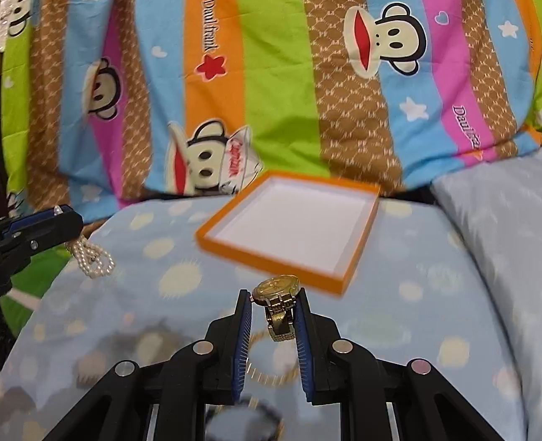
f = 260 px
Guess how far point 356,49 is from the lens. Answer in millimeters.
440 mm
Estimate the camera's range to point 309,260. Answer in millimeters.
318 mm
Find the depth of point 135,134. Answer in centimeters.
58 cm
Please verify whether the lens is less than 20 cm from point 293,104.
No
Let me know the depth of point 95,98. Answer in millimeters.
538 mm
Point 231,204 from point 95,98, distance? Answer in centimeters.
54 cm
